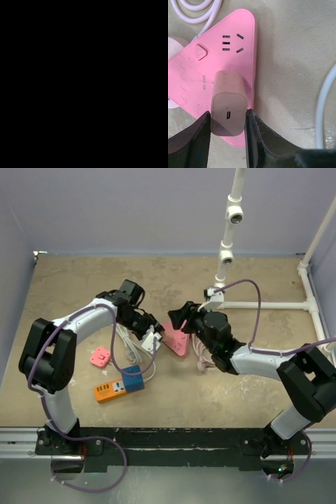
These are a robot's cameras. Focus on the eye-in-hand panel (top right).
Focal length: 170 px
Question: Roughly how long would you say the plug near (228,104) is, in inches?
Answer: 2.3

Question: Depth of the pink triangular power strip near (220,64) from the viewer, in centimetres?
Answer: 17.5

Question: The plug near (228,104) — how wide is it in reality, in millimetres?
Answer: 27

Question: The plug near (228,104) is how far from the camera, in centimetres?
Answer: 12.8

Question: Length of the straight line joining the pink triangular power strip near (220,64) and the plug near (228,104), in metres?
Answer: 0.060

